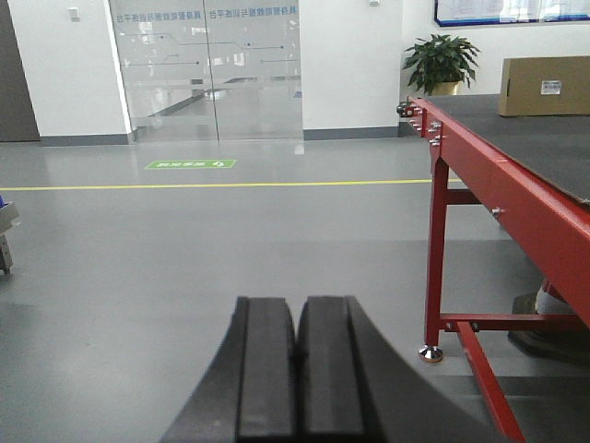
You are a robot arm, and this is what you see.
- I need the actual distance from the table at 535,152 to the small white label at 550,88, not the on-screen one. Report lengths in feet.
- 1.5ft
- the depth at the box at 530,88 in feet?
- 4.1ft
- I want to know how far the table at 535,152 is from the camera. Report lengths in feet.
- 2.9ft
